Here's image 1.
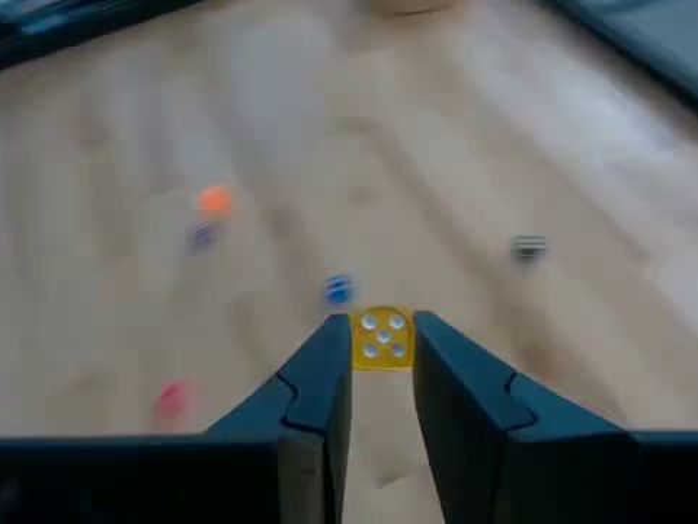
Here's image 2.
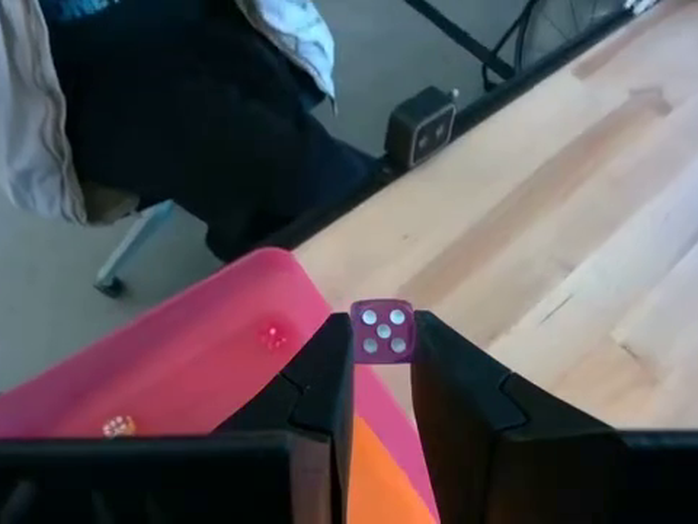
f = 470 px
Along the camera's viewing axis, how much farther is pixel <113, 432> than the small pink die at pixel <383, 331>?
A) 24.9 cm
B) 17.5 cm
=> B
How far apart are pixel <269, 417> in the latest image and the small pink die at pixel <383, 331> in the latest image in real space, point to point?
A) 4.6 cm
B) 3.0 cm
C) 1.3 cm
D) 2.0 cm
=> A
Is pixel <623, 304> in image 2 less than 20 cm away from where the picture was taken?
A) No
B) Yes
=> A
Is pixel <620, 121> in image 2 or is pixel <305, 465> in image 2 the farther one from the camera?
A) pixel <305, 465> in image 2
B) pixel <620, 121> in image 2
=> B
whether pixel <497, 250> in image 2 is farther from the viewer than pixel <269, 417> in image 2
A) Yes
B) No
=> A
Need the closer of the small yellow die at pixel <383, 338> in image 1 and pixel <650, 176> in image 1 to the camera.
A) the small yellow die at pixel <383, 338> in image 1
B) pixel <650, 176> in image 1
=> A
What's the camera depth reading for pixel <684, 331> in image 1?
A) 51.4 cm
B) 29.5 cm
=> B
